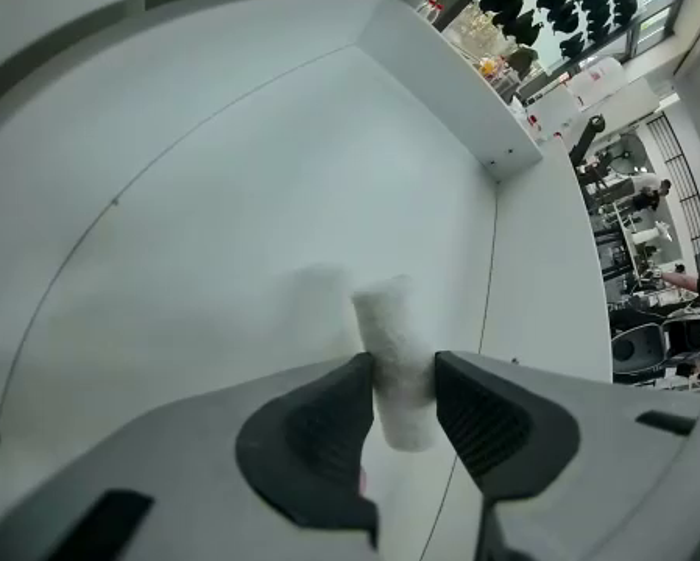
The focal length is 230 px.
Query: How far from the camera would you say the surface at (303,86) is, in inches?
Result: 6.7in
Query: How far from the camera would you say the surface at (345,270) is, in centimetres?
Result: 16.1cm
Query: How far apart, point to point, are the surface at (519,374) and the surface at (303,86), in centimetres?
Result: 24.9cm
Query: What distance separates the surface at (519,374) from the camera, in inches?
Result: 2.5in
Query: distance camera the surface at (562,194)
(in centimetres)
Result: 17.9cm
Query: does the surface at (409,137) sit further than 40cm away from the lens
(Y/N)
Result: N
